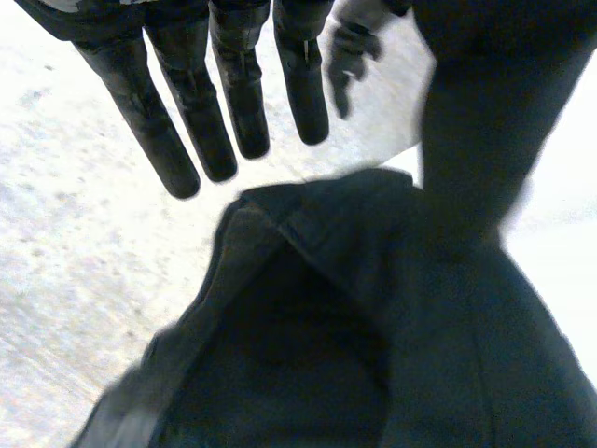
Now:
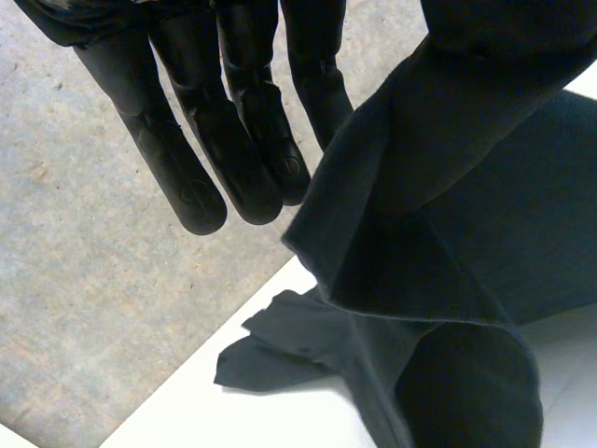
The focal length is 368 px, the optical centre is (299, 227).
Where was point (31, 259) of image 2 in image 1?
out of view
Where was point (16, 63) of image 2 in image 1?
out of view
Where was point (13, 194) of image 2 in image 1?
out of view
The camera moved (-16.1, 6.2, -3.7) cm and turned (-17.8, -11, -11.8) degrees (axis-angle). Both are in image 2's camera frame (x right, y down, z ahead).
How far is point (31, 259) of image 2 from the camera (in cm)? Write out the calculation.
Same point in image 1: out of view, so can't triangulate
Estimated depth ≈ 58.6 cm
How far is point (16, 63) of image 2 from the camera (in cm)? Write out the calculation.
Same point in image 1: out of view, so can't triangulate
Estimated depth ≈ 55.4 cm
